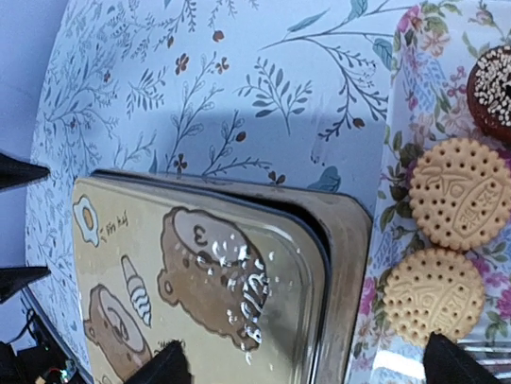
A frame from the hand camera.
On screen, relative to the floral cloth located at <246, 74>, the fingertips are lower.
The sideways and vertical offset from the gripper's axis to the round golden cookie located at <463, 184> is 2.6 inches right and 1.5 inches up.
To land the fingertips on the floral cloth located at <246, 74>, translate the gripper 1.4 inches left, 2.9 inches up and 5.7 inches forward.
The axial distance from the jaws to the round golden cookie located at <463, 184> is 2.0 inches.
